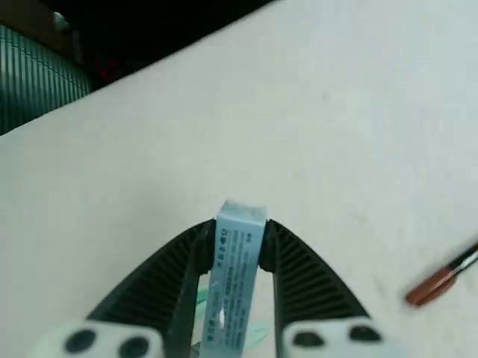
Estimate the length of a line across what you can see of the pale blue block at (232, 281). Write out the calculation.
Physical span ≈ 1.8 cm
Opposite edges: (209, 278), (254, 284)
Apparent span = √((254 - 209)² + (284 - 278)²) = 45 px
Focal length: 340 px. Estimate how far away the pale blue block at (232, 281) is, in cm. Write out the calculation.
Distance from the camera = focal length · physical span / apparent span = 340 · 1.8 / 45 = 13.6 cm
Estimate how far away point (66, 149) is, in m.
0.452
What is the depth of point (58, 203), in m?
0.432
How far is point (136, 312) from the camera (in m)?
0.085
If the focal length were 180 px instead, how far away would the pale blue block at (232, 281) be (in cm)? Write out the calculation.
Distance from the camera = focal length · physical span / apparent span = 180 · 1.8 / 45 = 7.2 cm
